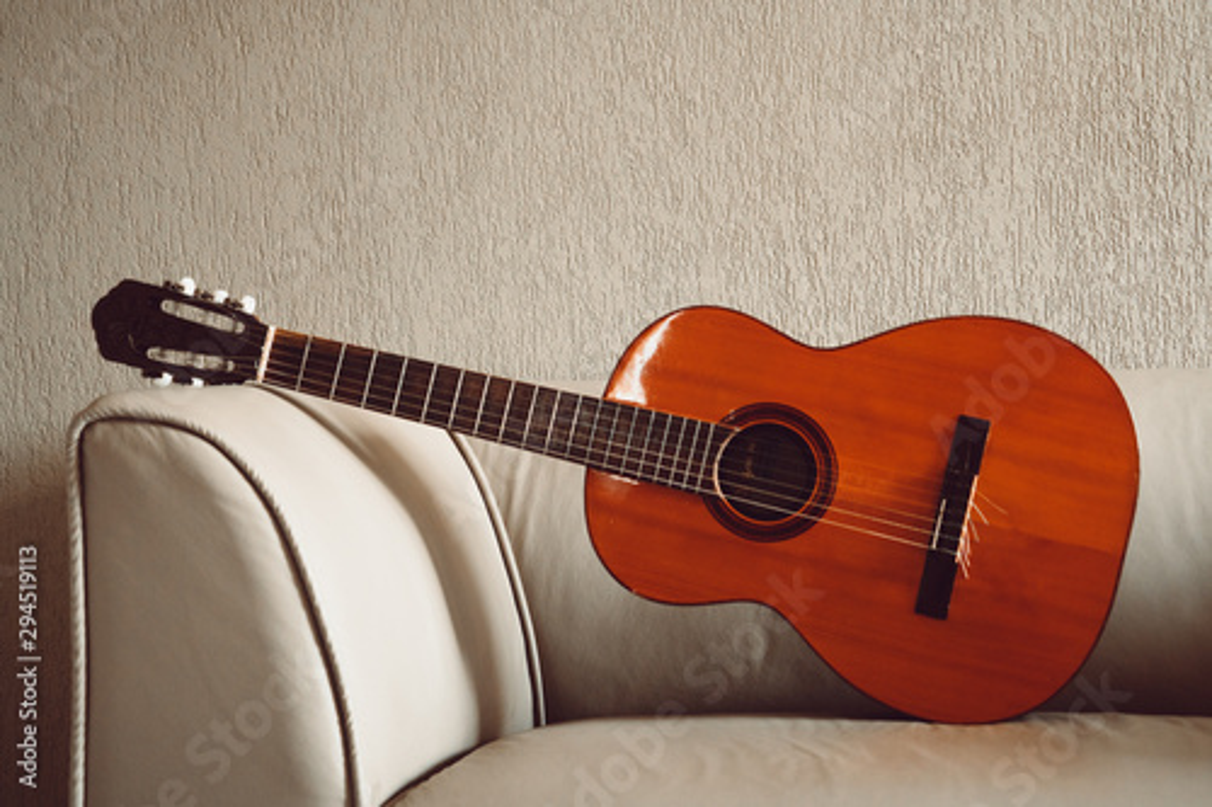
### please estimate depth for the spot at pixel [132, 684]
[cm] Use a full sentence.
The estimated depth of the spot at pixel [132, 684] from the camera is 93.2 centimeters.

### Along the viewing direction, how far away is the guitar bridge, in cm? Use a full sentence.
The guitar bridge appears at a camera distance of 109.9 centimeters.

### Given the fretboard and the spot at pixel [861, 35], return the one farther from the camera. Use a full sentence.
Between the fretboard and the spot at pixel [861, 35], the one lying at greater depth is the spot at pixel [861, 35].

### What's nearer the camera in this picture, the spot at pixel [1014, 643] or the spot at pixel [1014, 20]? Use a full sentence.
From the camera's viewpoint, the closer of the spot at pixel [1014, 643] and the spot at pixel [1014, 20] is the spot at pixel [1014, 643].

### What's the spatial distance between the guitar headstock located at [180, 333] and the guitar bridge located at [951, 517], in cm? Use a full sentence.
The actual distance between the guitar headstock located at [180, 333] and the guitar bridge located at [951, 517] is close to 73.1 centimeters.

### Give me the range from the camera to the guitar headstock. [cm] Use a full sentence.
From the lens, the guitar headstock is about 109.3 centimeters away.

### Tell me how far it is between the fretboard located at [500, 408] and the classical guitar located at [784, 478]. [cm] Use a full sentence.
From the fretboard located at [500, 408] to the classical guitar located at [784, 478] it is 27.7 centimeters.

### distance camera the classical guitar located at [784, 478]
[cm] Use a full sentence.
From the lens, the classical guitar located at [784, 478] is about 112.7 centimeters away.

